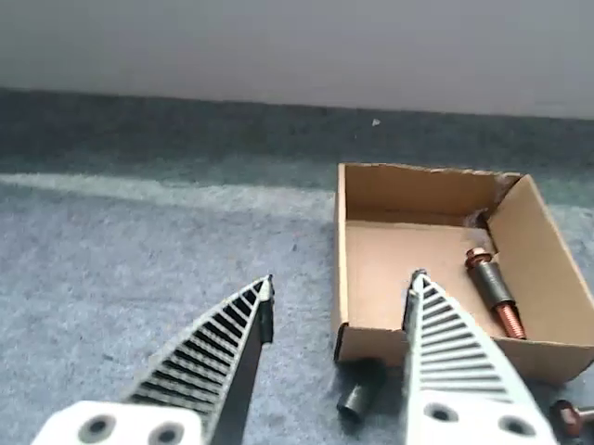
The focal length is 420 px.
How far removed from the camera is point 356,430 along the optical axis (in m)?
0.245

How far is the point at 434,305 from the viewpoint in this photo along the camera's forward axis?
0.358 ft

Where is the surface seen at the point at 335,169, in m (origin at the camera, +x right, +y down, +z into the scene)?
(0.038, -0.053, 0.417)

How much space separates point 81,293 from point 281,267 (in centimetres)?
14.9

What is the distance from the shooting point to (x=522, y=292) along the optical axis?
0.970 feet

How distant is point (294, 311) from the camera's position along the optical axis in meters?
0.301

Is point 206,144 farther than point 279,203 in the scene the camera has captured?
Yes

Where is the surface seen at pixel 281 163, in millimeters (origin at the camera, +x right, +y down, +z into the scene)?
(-16, -59, 422)

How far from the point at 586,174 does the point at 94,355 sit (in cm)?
46.2

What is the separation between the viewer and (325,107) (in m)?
0.500

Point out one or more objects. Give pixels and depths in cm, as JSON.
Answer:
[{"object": "loose black sleeve", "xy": [358, 397], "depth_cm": 24.4}]

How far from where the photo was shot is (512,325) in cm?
28.2

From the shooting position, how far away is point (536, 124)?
479mm

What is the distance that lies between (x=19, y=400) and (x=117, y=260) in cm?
11.4

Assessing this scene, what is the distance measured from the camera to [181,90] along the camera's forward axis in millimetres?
501

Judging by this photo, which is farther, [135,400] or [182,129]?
[182,129]

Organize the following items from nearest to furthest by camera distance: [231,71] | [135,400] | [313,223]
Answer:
[135,400], [313,223], [231,71]

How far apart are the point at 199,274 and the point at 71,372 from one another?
103mm
